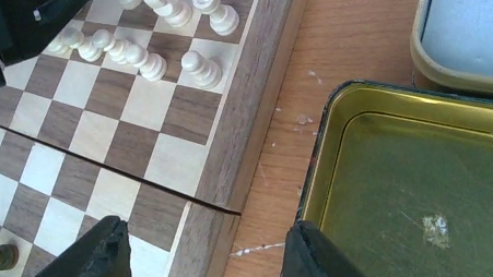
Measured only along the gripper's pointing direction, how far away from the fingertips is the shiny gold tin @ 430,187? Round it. approximately 9 centimeters
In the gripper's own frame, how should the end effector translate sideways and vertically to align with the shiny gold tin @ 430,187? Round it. right by 10 centimeters / down by 6 centimeters
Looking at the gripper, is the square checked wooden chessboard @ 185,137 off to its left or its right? left
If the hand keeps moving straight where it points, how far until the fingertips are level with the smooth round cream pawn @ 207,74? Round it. approximately 14 centimeters
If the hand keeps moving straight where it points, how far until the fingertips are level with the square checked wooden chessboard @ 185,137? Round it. approximately 13 centimeters
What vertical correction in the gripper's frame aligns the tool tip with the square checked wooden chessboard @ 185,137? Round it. down by 6 centimeters
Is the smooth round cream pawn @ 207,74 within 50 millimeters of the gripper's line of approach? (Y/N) Y
